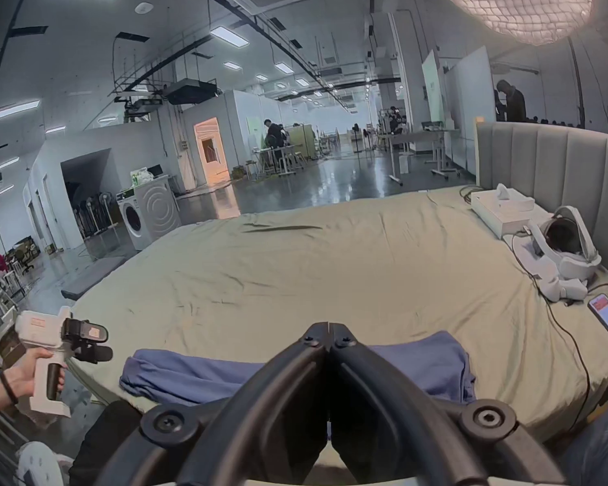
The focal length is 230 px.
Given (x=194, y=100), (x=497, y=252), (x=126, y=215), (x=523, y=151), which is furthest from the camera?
(x=194, y=100)

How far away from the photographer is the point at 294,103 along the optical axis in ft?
21.550

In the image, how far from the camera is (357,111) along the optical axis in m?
6.253

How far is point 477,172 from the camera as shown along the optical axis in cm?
98.8

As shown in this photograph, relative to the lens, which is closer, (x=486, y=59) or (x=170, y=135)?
(x=486, y=59)

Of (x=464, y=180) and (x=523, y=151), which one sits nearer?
(x=523, y=151)

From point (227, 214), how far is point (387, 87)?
19.803 feet

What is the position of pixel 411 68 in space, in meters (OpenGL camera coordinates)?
(2.637, 4.394, -4.300)

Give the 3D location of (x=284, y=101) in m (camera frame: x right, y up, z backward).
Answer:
(-0.709, 4.571, -6.609)

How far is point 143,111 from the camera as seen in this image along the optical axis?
5623 mm

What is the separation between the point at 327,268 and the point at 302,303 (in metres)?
0.154

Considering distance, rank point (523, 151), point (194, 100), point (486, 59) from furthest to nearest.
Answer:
1. point (194, 100)
2. point (486, 59)
3. point (523, 151)

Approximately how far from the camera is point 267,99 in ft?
22.052

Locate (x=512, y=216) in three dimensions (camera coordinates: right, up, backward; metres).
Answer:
(0.650, 0.073, -0.523)

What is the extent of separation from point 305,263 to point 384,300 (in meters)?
0.289

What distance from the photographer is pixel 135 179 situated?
2300 millimetres

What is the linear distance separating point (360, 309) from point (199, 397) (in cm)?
36.8

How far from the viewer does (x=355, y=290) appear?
0.545m

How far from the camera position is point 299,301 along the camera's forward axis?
554mm

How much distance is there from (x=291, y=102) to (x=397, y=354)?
25.685ft

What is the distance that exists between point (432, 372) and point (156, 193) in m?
3.129

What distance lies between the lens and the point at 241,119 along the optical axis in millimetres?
6482

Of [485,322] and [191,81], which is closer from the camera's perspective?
[485,322]
